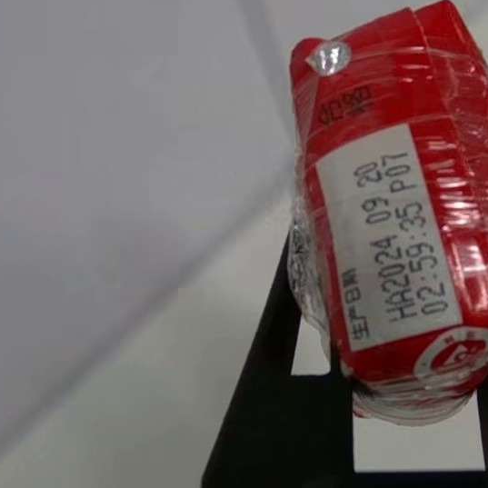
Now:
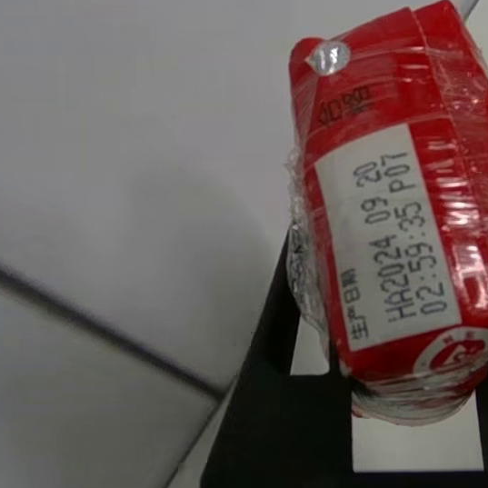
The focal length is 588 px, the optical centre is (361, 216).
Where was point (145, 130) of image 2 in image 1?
out of view
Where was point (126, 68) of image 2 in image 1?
out of view
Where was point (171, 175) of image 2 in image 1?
out of view
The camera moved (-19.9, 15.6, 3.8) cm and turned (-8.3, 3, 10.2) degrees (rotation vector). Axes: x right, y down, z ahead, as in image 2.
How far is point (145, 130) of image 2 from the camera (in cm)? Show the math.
Same point in image 1: out of view, so can't triangulate
Depth by eye ≈ 19.1 cm
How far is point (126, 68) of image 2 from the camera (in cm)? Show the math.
Same point in image 1: out of view, so can't triangulate
Depth by eye ≈ 18.1 cm
